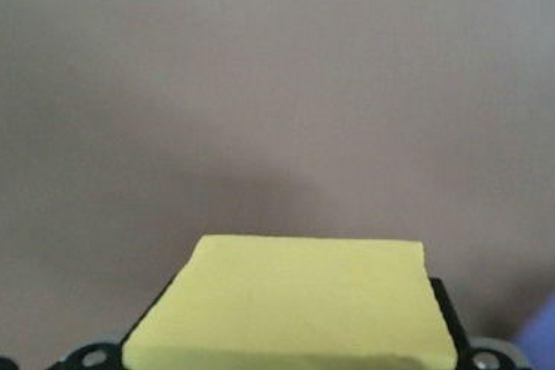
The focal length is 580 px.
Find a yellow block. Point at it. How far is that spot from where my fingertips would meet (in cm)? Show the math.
Where the fingertips would meet: at (307, 320), depth ≈ 16.4 cm
Yellow block: at (284, 345), depth ≈ 11.2 cm
Forward = object depth - fingertip depth = 11.2 - 16.4 = -5.2 cm
Right of the fingertips ≈ -0.1 cm
Down from the fingertips ≈ -1.5 cm
Total distance = √(forward² + right² + down²) = √((-5.2)² + (-0.1)² + (-1.5)²) = 5.4 cm
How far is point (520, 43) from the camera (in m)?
0.230
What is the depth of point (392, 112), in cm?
23.5
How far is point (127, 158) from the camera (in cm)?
23.7
